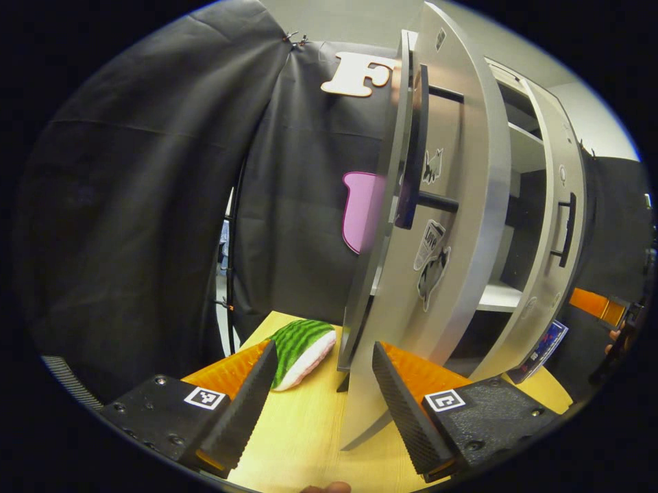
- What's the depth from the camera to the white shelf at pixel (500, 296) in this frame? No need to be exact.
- approximately 39 cm
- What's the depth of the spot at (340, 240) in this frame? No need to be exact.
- approximately 66 cm
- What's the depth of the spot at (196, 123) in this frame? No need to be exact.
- approximately 36 cm
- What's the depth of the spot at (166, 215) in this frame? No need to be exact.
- approximately 37 cm
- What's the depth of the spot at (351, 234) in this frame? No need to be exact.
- approximately 65 cm
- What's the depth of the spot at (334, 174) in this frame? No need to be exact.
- approximately 63 cm
